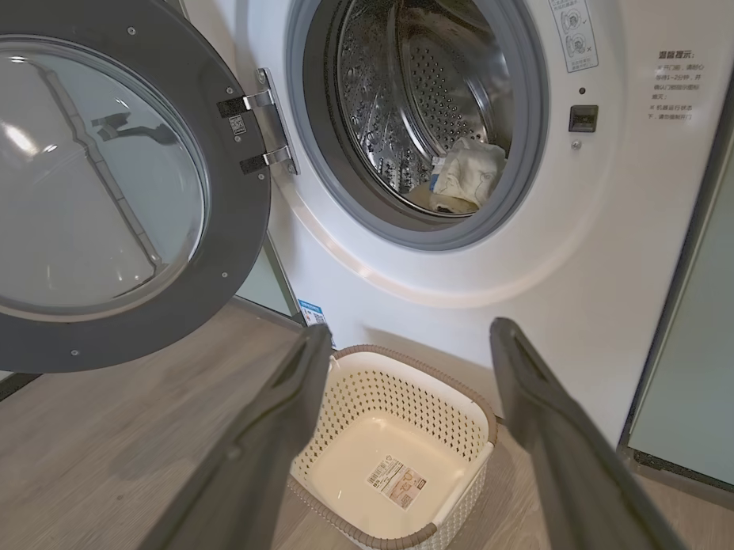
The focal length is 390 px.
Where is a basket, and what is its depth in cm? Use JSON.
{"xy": [390, 466], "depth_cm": 60.6}
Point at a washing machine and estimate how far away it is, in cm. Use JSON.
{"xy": [108, 167], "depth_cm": 43.1}
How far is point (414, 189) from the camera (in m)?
0.70
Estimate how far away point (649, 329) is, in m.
0.39
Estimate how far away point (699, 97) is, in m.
0.26
